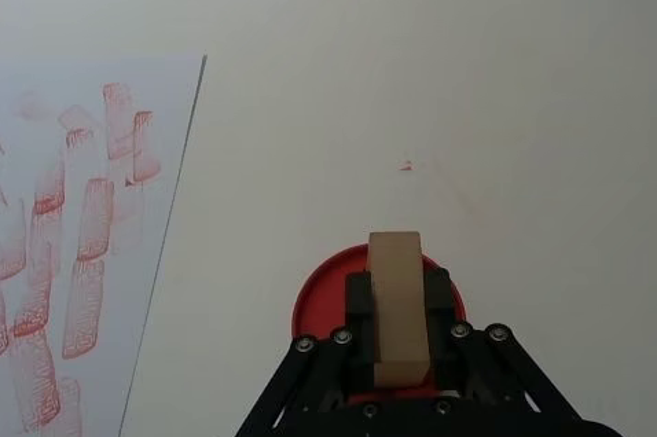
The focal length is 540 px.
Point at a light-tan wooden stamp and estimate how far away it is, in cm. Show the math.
Pixel: (397, 305)
Endpoints: (393, 231), (403, 387)
Span in the image = sqrt((403 - 393)**2 + (387 - 231)**2) = 156 px
Physical span ~ 4.7 cm
Distance = focal length * physical span / span in the image = 540 * 4.7 / 156 = 16.3 cm
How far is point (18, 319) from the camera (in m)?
0.21
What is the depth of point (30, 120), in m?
0.27
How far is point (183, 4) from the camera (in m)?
0.32
